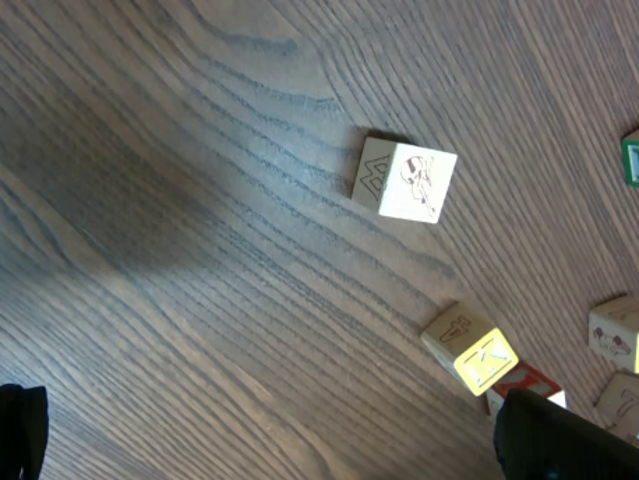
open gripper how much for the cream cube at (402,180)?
~3.9 cm
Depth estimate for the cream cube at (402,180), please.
~19.0 cm
